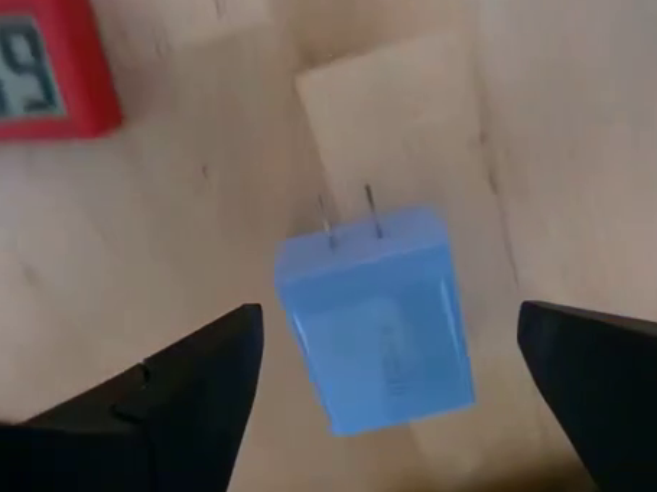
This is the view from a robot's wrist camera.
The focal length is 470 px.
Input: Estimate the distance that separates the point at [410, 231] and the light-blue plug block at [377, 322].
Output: 0.024 m
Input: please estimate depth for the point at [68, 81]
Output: 0.109 m
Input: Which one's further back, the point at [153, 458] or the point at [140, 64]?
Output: the point at [140, 64]
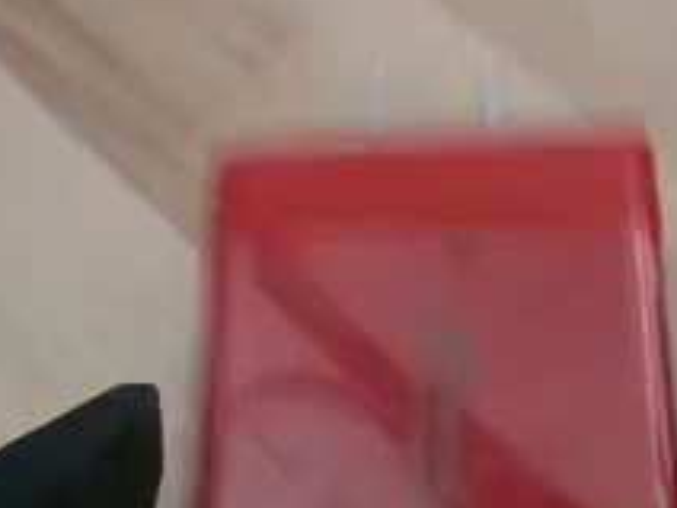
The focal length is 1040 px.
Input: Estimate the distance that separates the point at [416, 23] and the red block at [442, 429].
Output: 0.068 m
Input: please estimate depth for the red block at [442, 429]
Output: 0.091 m
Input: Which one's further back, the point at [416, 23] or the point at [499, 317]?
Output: the point at [416, 23]
